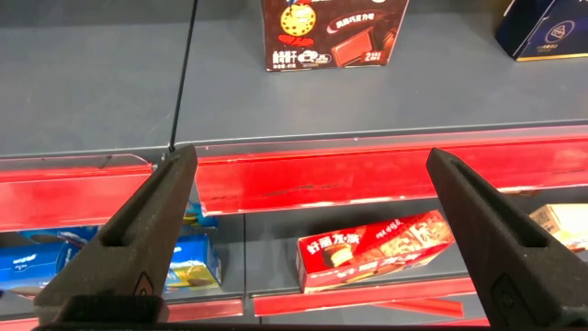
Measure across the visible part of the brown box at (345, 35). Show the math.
True size ≈ 8.9 cm
Opposite edges: (264, 35), (398, 35)
Apparent size = 398 − 264 = 134 px
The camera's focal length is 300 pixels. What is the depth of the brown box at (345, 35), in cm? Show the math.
Depth = focal length × true size / apparent size = 300 × 8.9 / 134 = 19.9 cm
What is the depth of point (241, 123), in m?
0.186
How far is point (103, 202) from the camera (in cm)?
18.0
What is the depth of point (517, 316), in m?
0.074
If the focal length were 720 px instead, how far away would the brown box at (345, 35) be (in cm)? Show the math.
Depth = focal length × true size / apparent size = 720 × 8.9 / 134 = 47.8 cm
